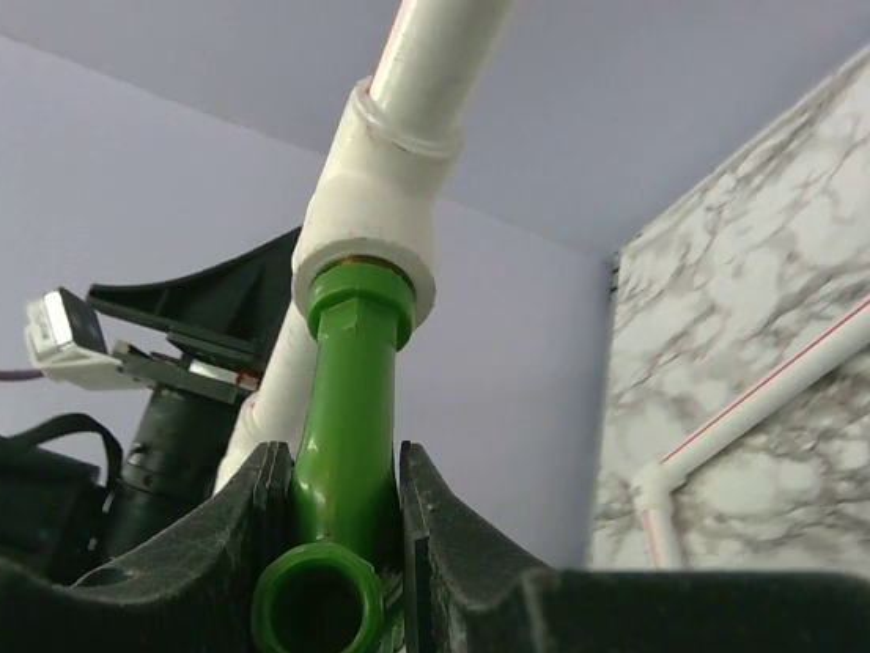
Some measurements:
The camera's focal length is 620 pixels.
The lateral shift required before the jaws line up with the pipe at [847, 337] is 34 cm right.
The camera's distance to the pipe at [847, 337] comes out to 42 cm.
